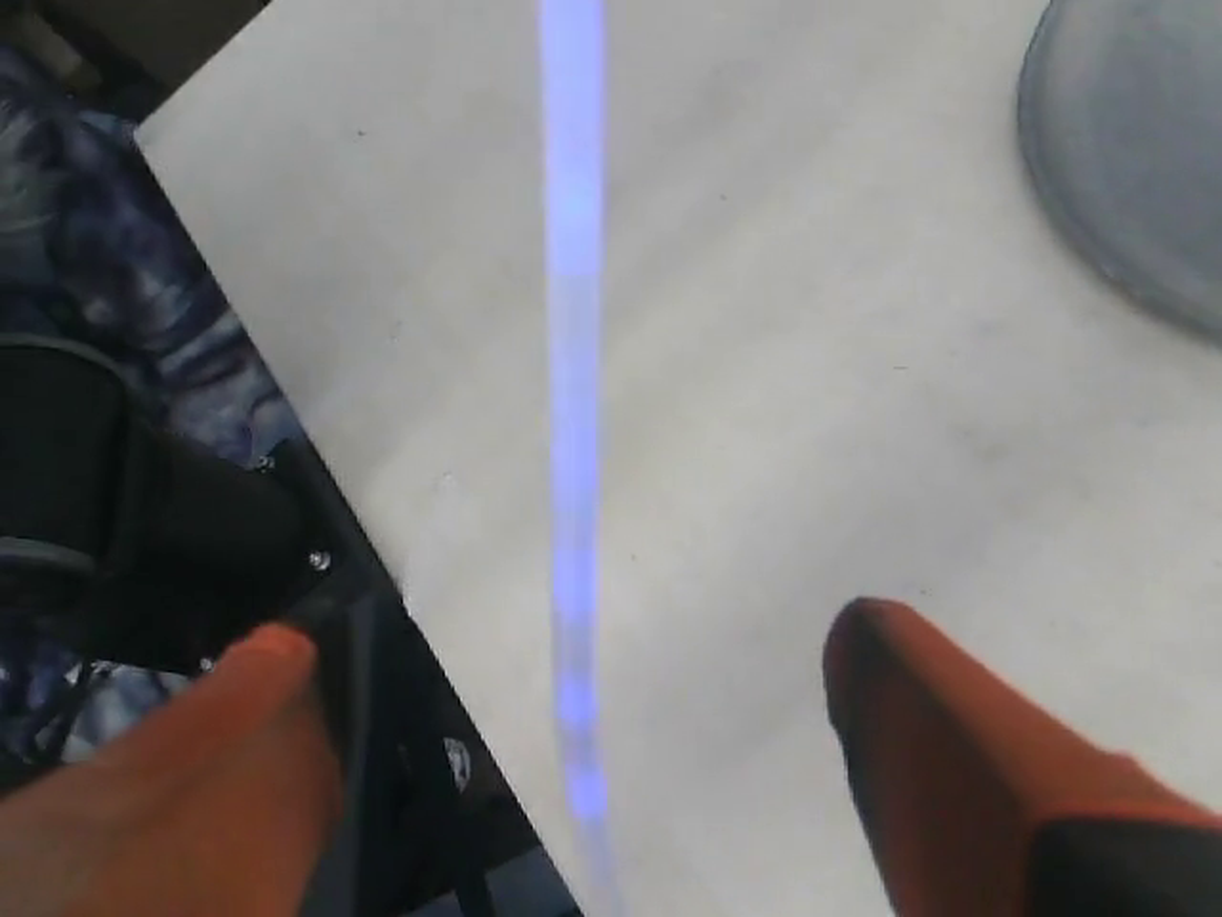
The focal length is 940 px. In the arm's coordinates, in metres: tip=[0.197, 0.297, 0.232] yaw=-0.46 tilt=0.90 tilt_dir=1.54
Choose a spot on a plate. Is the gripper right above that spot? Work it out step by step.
Plate: at (1146, 134)
Going straight down, the gripper lands at: (929, 792)
Offset right in the image ≈ 0.115 m
Offset up in the image ≈ 0.242 m
Image right, in the arm's axes = (cos(yaw), sin(yaw)) = (cos(-0.46), sin(-0.46)) = (0.896, -0.444)
Image up, in the arm's axes = (-sin(yaw), cos(yaw)) = (0.444, 0.896)
Move = offset right × image right + offset up × image up = 0.115 × (0.896, -0.444) + 0.242 × (0.444, 0.896) = (0.210, 0.166) m
New position = tip + move = (0.197, 0.297) + (0.210, 0.166) = (0.407, 0.463) m
Length of the move = √(0.210² + 0.166²) = 0.268 m
Lined up (within 0.02 m)? 0.268 ≥ 0.02, so no
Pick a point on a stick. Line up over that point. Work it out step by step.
Stick: at (575, 383)
Going straight down, the gripper lands at: (929, 792)
Offset right in the image ≈ -0.141 m
Offset up in the image ≈ 0.187 m
Image right, in the arm's axes = (cos(yaw), sin(yaw)) = (cos(-0.46), sin(-0.46)) = (0.896, -0.444)
Image up, in the arm's axes = (-sin(yaw), cos(yaw)) = (0.444, 0.896)
Move = offset right × image right + offset up × image up = -0.141 × (0.896, -0.444) + 0.187 × (0.444, 0.896) = (-0.043, 0.230) m
New position = tip + move = (0.197, 0.297) + (-0.043, 0.230) = (0.154, 0.527) m
Length of the move = √((-0.043)² + 0.230²) = 0.234 m
Already lined up (within 0.02 m)? 0.234 ≥ 0.02, so no
